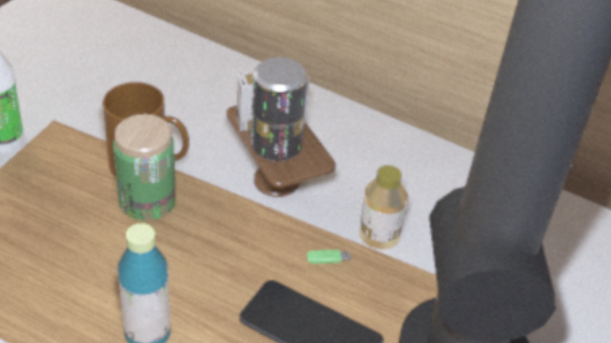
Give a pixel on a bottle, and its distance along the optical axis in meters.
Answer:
(145, 290), 1.008 meters

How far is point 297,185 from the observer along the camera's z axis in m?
1.291

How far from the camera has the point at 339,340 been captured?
1104mm

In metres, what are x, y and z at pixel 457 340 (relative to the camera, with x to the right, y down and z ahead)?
(0.154, 0.174, 1.024)

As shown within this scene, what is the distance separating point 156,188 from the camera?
1.188 m

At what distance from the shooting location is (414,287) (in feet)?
3.878

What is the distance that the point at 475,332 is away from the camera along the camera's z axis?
0.977 meters

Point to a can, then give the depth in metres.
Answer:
[277,109], 1.148 metres

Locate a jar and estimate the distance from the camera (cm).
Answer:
(145, 167), 115.8 cm

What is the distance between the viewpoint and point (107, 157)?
1285 mm

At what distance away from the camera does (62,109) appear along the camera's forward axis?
4.558ft

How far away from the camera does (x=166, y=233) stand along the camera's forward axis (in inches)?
47.84

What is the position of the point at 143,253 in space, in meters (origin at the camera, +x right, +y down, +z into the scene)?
(-0.171, 0.087, 0.990)
